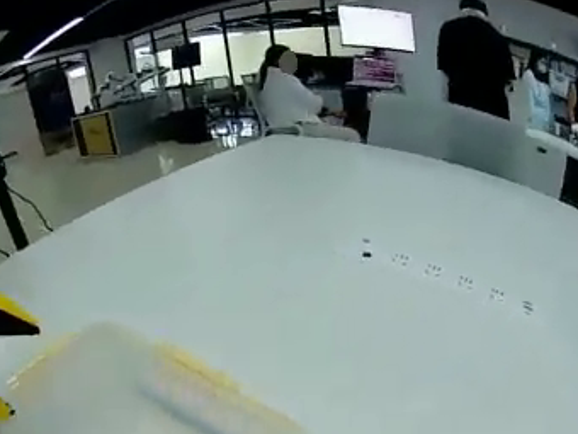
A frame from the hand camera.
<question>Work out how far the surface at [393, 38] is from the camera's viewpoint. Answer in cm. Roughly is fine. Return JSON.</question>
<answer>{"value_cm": 237}</answer>
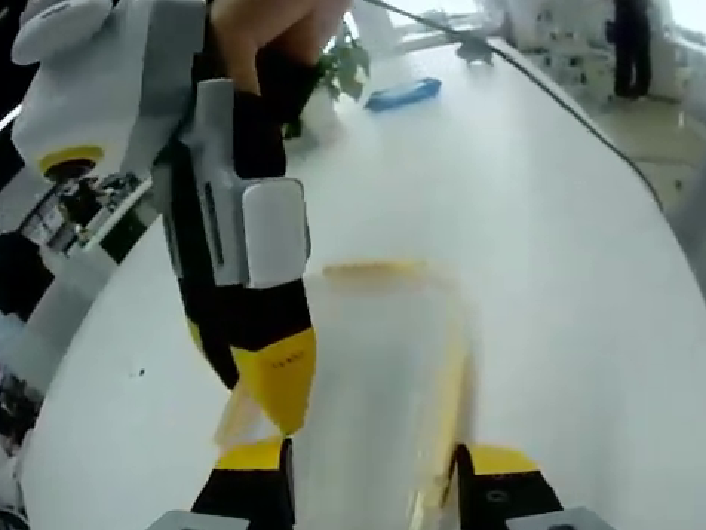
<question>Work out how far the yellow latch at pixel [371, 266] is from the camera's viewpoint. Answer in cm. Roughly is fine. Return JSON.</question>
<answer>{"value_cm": 29}</answer>
